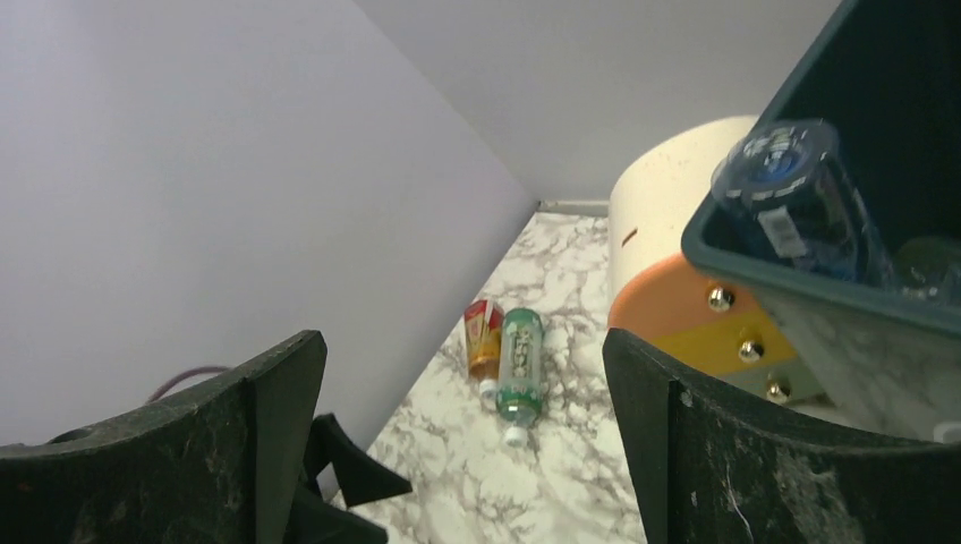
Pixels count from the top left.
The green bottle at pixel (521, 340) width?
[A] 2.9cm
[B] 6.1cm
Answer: B
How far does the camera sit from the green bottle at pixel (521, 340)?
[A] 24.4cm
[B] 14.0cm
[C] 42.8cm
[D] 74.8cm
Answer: D
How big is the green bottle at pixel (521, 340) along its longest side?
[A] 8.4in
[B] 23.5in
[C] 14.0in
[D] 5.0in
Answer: A
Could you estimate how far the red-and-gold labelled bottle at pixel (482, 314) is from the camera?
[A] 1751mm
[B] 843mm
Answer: B
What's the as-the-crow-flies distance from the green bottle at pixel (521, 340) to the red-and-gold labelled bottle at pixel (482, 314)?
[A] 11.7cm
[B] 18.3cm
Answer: A
